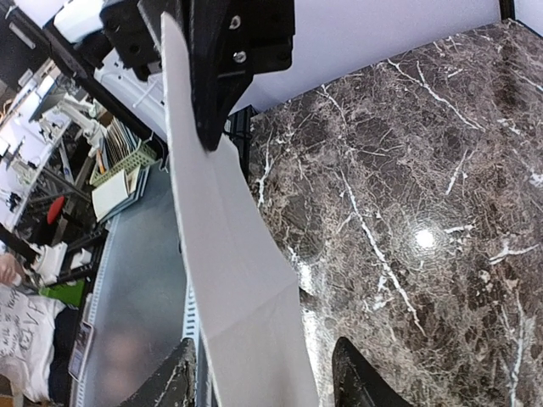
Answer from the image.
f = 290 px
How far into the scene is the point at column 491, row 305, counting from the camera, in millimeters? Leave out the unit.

242

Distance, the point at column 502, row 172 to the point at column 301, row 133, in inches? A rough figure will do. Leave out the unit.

15

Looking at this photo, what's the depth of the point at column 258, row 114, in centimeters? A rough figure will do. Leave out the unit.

72

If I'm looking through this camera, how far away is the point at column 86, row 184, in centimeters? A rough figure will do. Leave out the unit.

320

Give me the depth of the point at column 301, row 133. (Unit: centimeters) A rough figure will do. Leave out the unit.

56

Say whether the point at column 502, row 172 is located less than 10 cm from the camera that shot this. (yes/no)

No.

